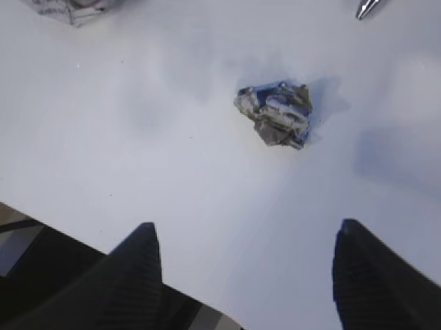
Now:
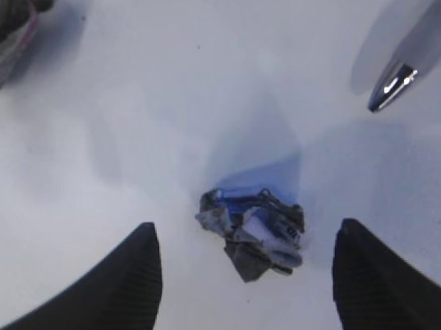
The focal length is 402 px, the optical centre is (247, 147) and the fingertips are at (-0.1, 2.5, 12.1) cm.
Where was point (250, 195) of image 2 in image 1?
[272, 87]
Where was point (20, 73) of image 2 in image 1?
[120, 2]
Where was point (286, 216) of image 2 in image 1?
[296, 94]
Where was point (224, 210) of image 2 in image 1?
[253, 92]
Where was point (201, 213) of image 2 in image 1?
[238, 96]
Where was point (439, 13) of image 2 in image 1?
out of view
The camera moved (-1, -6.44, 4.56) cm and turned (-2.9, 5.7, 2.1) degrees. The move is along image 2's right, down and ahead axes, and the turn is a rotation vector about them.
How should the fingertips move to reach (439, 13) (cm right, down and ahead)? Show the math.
Same point in image 1: out of view, so can't triangulate
Estimated depth ≈ 10.7 cm
Right of the camera = (x - centre x) × depth / focal length = (439 - 247) × 10.7 / 402 = 5.1 cm
Down from the camera = (y - centre y) × depth / focal length = (13 - 147) × 10.7 / 402 = -3.6 cm
Offset = (right, down, depth) - fingertips = (5.1, -3.6, 10.7) - (-0.1, 2.5, 12.1) = (5.2, -6.1, -1.4) cm
Between the fingers? no
